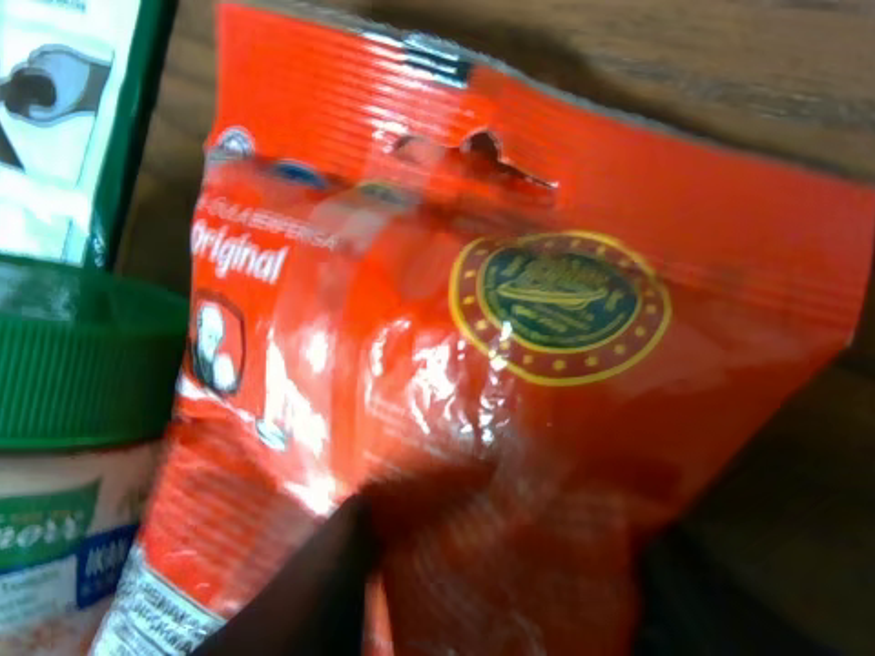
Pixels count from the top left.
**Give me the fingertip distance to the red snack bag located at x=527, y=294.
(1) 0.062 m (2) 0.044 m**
2

